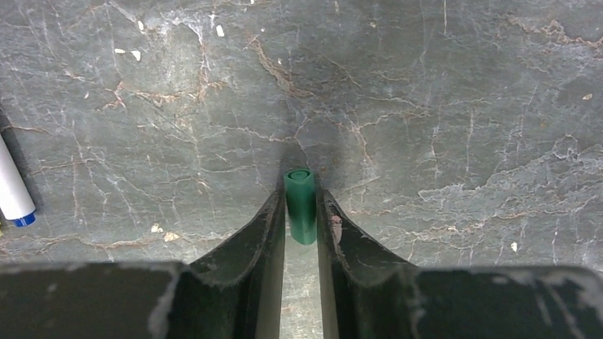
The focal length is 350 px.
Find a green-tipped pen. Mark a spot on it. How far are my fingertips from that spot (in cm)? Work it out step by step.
Where the fingertips would meet: pixel (300, 198), depth ≈ 14.9 cm
Green-tipped pen: pixel (298, 180), depth ≈ 14.0 cm
Forward = object depth - fingertip depth = 14.0 - 14.9 = -0.9 cm
Right of the fingertips ≈ -0.1 cm
Down from the fingertips ≈ -0.9 cm
Straight-line distance = sqrt(forward^2 + right^2 + down^2) = sqrt((-0.9)^2 + (-0.1)^2 + (-0.9)^2) = 1.3 cm
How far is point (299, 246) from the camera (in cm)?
16.2
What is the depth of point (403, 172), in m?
0.15
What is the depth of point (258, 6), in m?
0.12
